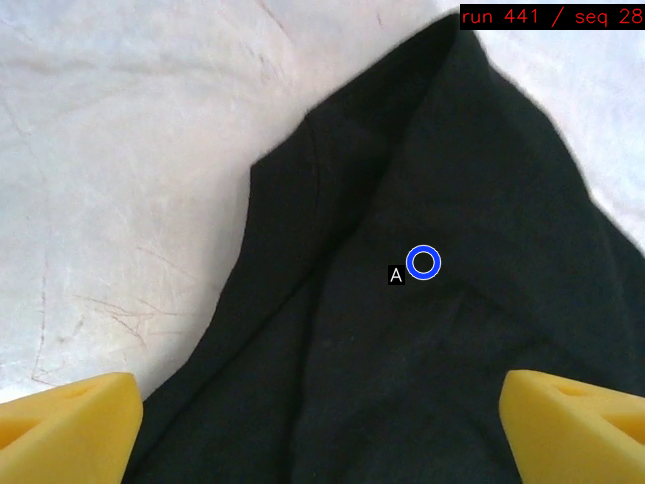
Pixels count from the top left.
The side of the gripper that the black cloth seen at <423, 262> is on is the right.
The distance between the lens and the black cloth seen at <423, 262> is 15.5 centimetres.
